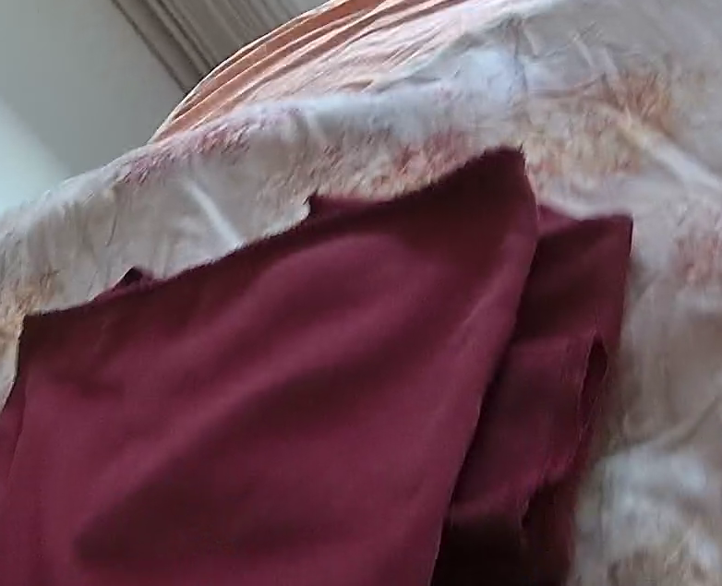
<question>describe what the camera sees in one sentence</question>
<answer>A folded maroon piece of fabric lies on a pale floral-patterned cloth, with some orange fabric and a light wall behind it.</answer>
<question>between point (455,518) and point (217,37) which is further from camera
Return JSON.</question>
<answer>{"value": "point (217,37)"}</answer>
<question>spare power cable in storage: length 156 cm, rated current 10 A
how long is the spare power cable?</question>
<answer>The spare power cable is 156 cm long.</answer>
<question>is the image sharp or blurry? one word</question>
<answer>Blurry</answer>
<question>The folded dark-red knit garment at (243,435) is how far from the camera in cm? Return JSON.</question>
<answer>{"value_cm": 29}</answer>
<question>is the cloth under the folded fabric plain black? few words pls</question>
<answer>No, pale with a floral pattern.</answer>
